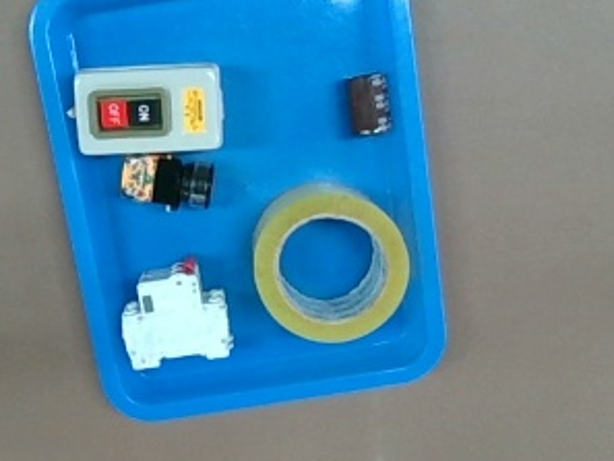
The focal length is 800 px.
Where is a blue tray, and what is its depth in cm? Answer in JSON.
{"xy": [298, 15], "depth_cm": 58.4}
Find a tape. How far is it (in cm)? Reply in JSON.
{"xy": [344, 319], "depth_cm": 59.8}
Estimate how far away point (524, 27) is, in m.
0.585
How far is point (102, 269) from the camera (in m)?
0.601
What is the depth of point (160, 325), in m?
0.600
